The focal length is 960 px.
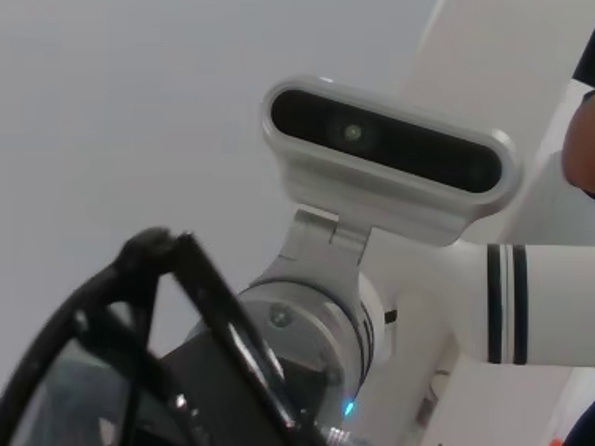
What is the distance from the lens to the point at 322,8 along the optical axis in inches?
28.96

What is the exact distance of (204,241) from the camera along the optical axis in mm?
734

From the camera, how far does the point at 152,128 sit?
0.734 metres

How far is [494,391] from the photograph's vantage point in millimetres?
1737

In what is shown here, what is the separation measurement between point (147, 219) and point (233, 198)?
6.7 cm

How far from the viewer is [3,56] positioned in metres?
0.734

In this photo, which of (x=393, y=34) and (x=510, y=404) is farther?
(x=510, y=404)

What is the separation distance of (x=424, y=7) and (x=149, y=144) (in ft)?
0.774

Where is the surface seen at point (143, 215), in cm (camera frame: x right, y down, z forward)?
(-11.8, -0.5, 73.3)

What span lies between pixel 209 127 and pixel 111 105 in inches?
3.06

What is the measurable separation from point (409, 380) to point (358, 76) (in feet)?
3.620

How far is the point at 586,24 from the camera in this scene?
6.899ft

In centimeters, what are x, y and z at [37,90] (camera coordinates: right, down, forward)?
(-20.1, -10.2, 73.4)

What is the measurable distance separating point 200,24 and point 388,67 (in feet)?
0.487

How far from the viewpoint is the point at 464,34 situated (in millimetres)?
1922

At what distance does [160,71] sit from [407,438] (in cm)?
117.6

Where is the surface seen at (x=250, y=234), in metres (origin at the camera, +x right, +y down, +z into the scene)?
(-0.036, 0.009, 0.734)

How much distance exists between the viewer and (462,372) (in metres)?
1.738

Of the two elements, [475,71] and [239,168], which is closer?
[239,168]

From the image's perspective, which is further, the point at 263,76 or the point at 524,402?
the point at 524,402

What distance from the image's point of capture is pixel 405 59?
2.418ft
